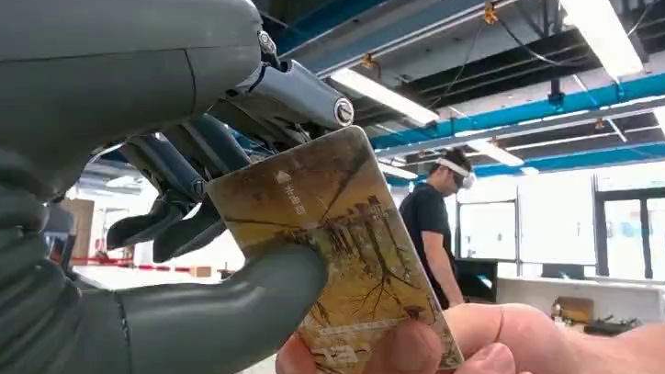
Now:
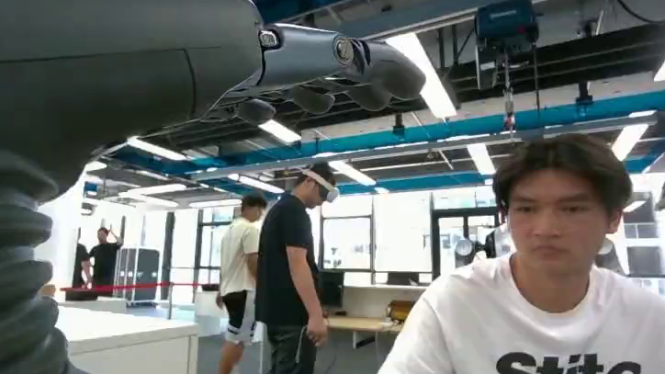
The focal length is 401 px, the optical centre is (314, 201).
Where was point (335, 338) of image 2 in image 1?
hidden
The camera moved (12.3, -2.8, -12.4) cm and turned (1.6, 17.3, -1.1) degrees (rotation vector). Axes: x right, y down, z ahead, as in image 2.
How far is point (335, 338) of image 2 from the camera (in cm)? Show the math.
Match in image 1: hidden, so can't triangulate
Depth ≈ 249.3 cm
